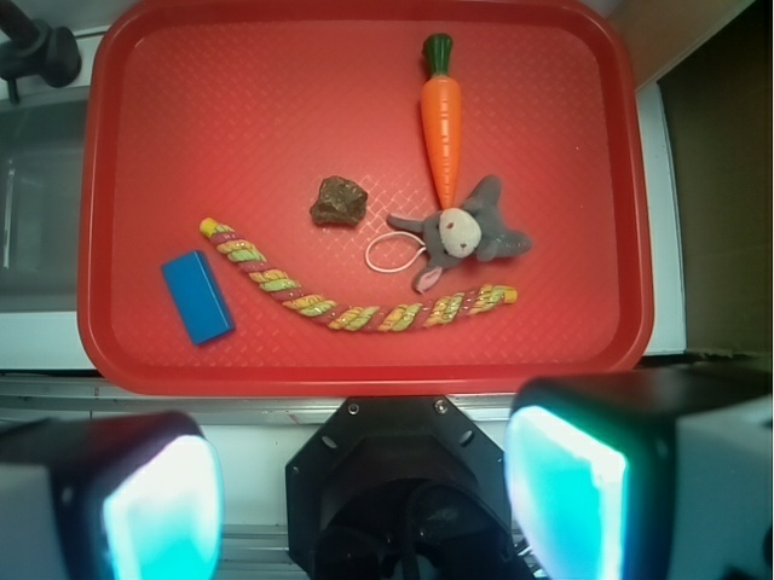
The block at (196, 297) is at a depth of 26.6 centimetres.
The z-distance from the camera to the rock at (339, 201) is 25.6 centimetres.
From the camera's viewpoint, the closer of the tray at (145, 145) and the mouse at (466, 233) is the mouse.
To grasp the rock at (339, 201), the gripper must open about 3.6 centimetres.
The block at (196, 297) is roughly 3.0 centimetres across.
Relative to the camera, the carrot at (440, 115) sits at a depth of 27.0 centimetres.
